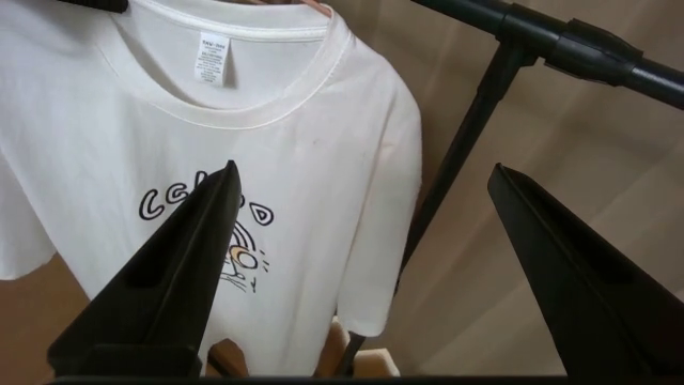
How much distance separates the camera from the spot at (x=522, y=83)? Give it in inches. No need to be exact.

roughly 20 inches

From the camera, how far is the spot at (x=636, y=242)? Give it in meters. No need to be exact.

roughly 0.51 meters

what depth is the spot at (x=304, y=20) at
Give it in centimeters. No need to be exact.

roughly 30 centimeters

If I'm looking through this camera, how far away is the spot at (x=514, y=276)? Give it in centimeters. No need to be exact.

roughly 68 centimeters

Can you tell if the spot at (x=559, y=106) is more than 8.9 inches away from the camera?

yes

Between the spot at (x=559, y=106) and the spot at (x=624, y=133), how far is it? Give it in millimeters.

roughly 86 millimeters

